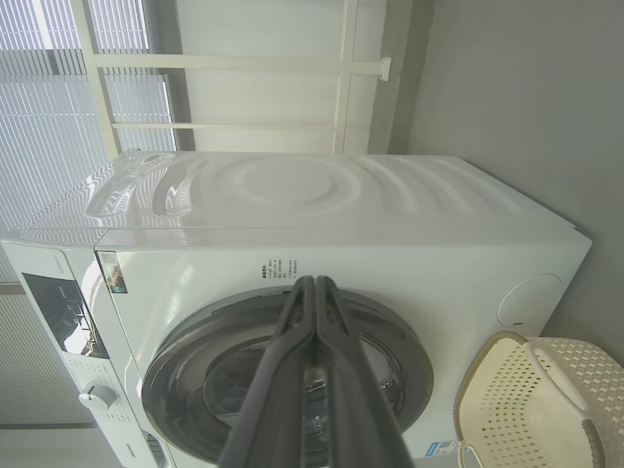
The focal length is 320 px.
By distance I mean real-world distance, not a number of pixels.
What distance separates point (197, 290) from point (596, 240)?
0.55m

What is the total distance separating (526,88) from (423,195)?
0.28 meters

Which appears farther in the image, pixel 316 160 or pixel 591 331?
pixel 316 160

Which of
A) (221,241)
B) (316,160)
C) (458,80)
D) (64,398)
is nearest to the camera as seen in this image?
(221,241)

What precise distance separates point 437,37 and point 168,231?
0.86m

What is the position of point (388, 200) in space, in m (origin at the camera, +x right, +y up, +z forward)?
(0.119, 0.053, 0.506)

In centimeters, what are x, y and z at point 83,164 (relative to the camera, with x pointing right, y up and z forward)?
(-80.3, 24.3, 107.2)

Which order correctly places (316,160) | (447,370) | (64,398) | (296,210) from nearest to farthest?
(296,210), (447,370), (316,160), (64,398)

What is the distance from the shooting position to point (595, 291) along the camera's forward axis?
441mm

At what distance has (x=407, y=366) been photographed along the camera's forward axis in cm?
45.7

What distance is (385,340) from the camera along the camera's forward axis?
43.2 cm

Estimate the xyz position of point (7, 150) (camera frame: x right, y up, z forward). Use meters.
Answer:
(-1.046, 0.287, 1.020)

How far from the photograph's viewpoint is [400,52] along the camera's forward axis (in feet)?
2.98

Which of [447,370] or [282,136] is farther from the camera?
[282,136]

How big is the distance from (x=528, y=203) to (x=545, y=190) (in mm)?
35

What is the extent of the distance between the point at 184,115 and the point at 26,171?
61.9cm

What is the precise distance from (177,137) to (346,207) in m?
0.81

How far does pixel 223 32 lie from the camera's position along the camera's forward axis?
91.7 centimetres

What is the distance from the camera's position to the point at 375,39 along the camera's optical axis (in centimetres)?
99.7

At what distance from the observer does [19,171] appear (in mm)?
1060

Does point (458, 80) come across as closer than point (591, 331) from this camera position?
No

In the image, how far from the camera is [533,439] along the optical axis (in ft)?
1.77

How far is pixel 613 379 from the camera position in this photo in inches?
14.72
